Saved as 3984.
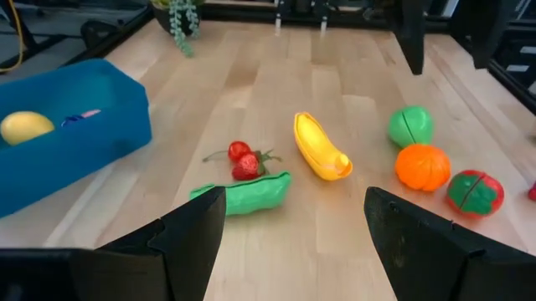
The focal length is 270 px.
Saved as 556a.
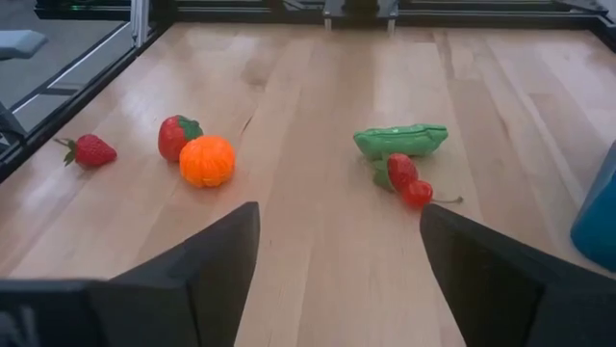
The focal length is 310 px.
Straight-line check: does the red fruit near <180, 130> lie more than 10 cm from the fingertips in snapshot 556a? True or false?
True
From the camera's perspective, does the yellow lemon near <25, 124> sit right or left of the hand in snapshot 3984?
left
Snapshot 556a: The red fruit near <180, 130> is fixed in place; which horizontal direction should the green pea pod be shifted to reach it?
left
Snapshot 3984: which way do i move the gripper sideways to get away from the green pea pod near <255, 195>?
right
